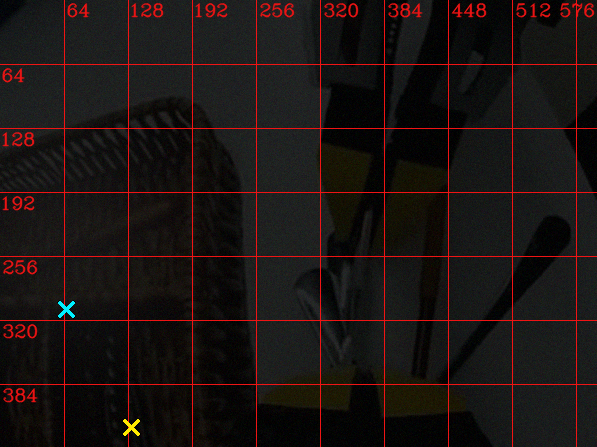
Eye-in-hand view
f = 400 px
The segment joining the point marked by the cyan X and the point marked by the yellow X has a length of 65 millimetres.
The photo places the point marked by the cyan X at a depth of 159 millimetres.
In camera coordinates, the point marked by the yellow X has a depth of 167 millimetres.
